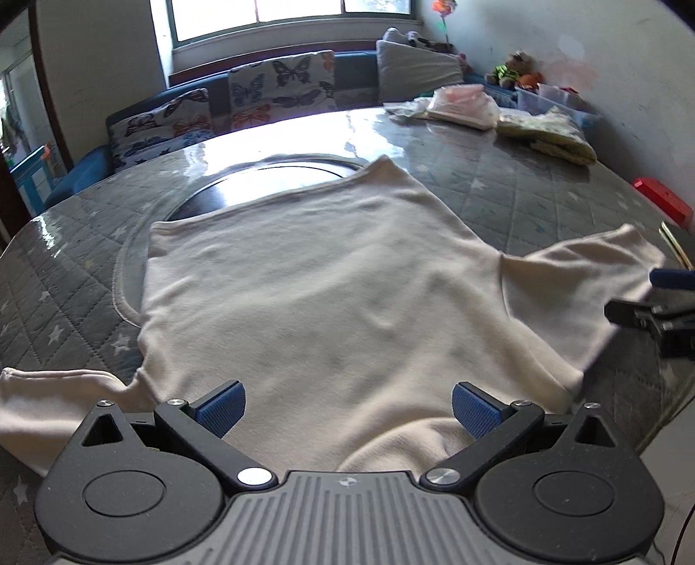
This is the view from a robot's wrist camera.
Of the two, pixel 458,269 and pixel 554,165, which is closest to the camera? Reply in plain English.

Of pixel 458,269 and pixel 554,165, the shallower in depth is pixel 458,269.

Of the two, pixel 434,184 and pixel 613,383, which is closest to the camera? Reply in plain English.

Of pixel 434,184 and pixel 613,383, the shallower in depth is pixel 613,383.

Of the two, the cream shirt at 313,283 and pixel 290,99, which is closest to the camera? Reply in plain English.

Of the cream shirt at 313,283 and pixel 290,99, the shallower in depth is the cream shirt at 313,283.

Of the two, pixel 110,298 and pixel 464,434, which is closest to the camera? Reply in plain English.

Of pixel 110,298 and pixel 464,434, the shallower in depth is pixel 464,434.

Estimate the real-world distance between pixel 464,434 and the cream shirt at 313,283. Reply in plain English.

The estimated distance from the cream shirt at 313,283 to pixel 464,434 is 14.9 centimeters.

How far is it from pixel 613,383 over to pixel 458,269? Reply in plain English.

In the real scene, pixel 613,383 and pixel 458,269 are separated by 14.8 centimeters, point to point.

